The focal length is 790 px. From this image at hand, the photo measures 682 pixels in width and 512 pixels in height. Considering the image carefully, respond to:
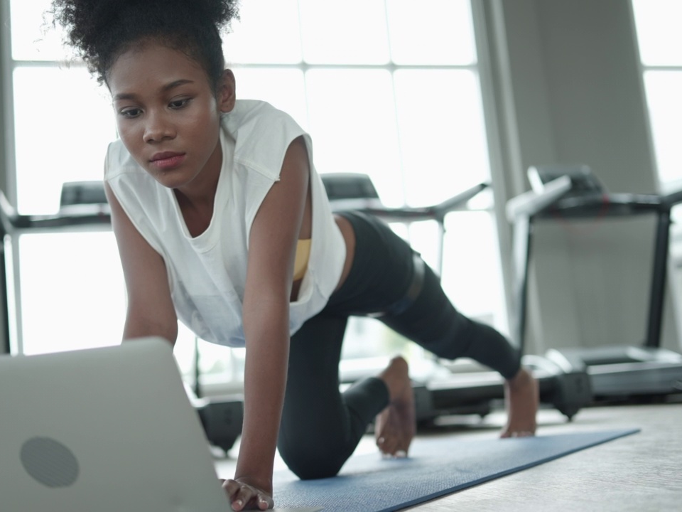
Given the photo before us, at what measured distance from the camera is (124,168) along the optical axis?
4.56 feet

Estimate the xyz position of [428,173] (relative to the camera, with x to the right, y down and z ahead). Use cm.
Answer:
(50, -47, 457)

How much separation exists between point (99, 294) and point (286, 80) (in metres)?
1.56

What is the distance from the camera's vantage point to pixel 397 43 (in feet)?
15.4

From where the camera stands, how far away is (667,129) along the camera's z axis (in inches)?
198

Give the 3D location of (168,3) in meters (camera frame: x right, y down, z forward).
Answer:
(-0.28, -0.41, 1.27)

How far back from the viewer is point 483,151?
4.74 meters

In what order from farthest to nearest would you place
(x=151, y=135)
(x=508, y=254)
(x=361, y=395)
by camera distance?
(x=508, y=254)
(x=361, y=395)
(x=151, y=135)

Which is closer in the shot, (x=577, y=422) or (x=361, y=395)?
(x=361, y=395)

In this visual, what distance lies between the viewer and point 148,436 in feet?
2.62

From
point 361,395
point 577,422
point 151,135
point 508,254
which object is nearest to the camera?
point 151,135

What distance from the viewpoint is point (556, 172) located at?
12.3ft

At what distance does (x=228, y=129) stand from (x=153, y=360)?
75 cm

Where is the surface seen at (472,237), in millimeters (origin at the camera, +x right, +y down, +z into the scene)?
(763, -109, 4587)

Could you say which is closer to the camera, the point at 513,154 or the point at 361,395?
the point at 361,395

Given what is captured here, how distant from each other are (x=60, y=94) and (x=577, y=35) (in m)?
3.07

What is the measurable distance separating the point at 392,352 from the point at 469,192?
4.28ft

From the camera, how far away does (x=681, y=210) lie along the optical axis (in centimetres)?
506

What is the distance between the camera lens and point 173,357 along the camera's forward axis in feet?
2.58

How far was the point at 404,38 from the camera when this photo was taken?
471 cm

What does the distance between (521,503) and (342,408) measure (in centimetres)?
69

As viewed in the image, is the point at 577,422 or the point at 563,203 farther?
the point at 563,203

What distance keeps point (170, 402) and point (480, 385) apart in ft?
8.13
